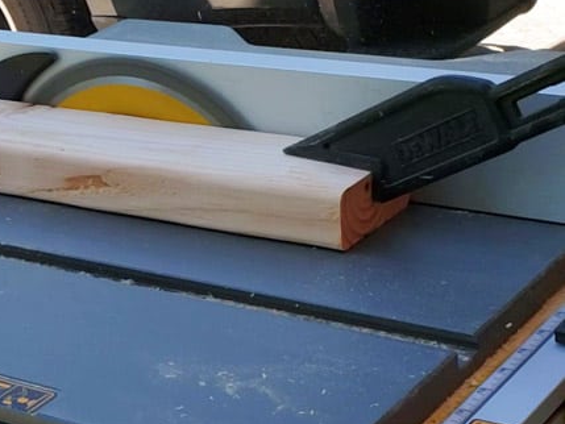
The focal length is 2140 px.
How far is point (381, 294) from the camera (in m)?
1.341
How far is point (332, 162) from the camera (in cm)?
143.7
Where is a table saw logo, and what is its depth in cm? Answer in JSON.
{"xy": [7, 391], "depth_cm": 124.6}
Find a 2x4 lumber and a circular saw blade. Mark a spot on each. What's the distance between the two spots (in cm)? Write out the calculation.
2x4 lumber: pixel (88, 159), depth ≈ 148.5 cm
Circular saw blade: pixel (131, 94), depth ≈ 156.4 cm
Gap in the image plane ≈ 5.9 cm
Depth gap = 156.4 - 148.5 = 7.9 cm
Straight-line distance = √(gap in the image plane² + depth gap²) = √(5.9² + 7.9²) = 9.9 cm
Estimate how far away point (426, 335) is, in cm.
129.3
